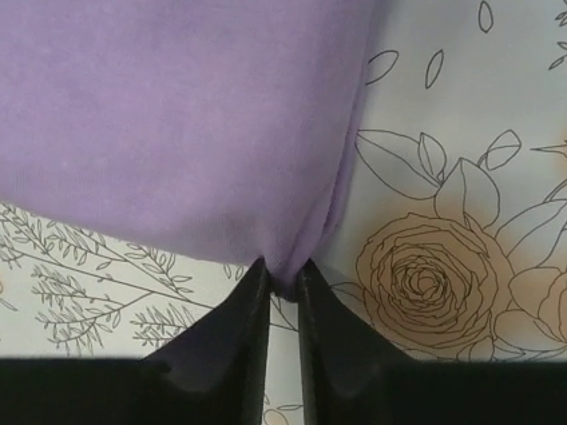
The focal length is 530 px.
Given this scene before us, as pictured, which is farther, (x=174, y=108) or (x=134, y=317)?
(x=134, y=317)

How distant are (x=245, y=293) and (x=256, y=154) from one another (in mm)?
40

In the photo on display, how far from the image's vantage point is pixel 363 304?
14.8 centimetres

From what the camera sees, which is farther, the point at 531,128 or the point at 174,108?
the point at 174,108

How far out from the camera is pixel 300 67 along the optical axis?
12.7 centimetres

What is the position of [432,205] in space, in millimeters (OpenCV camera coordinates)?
(37, -2, 130)

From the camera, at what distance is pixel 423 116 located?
124 mm

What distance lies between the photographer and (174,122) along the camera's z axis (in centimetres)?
14.5

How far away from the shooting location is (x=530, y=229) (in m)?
0.122

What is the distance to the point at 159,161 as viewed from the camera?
5.89 inches

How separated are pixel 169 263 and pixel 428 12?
110 millimetres

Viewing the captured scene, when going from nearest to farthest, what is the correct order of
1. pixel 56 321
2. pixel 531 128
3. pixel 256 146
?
pixel 531 128 < pixel 256 146 < pixel 56 321

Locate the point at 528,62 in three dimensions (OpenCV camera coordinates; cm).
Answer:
(5.3, -3.2, 11.1)

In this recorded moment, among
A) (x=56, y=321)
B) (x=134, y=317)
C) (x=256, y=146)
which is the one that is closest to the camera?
(x=256, y=146)

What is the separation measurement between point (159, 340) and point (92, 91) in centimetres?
9.0

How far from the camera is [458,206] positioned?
0.128 m

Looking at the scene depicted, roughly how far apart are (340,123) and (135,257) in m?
0.090

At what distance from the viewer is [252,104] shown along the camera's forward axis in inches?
5.29

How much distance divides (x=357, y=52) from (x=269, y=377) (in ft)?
0.350

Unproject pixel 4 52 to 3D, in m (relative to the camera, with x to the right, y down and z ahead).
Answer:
(-0.085, -0.049, 0.159)

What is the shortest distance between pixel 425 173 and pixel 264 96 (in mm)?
45

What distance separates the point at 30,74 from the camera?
0.518 ft

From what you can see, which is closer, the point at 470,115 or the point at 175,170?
the point at 470,115
